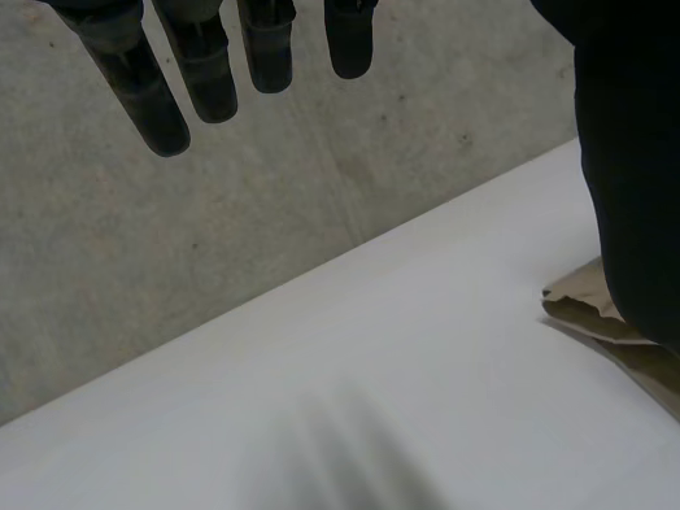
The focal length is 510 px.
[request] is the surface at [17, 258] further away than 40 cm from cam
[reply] Yep
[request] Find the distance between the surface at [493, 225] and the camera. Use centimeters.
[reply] 62.2 cm
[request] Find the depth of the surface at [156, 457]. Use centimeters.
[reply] 43.1 cm
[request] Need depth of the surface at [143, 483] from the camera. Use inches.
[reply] 15.9 in
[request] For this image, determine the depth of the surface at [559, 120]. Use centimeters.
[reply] 81.1 cm
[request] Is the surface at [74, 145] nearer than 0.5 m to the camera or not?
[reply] Nope
